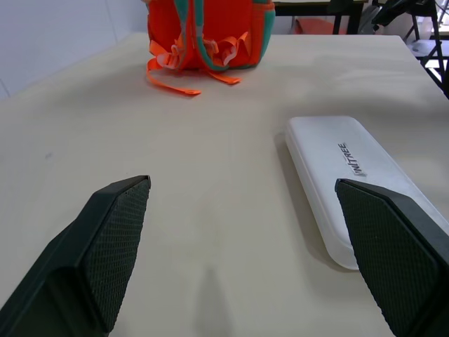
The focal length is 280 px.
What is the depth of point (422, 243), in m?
0.061
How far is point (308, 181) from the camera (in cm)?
21.4
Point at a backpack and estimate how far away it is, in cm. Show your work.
Position in the image: (219, 35)
Opposite edges: (149, 47), (266, 47)
Size in the image = 266 − 149 = 117 px
Physical size ≈ 19.9 cm
Distance from the camera = focal length × physical size ÷ size in the image = 280 × 19.9 ÷ 117 = 47.6 cm
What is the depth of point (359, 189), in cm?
8.8
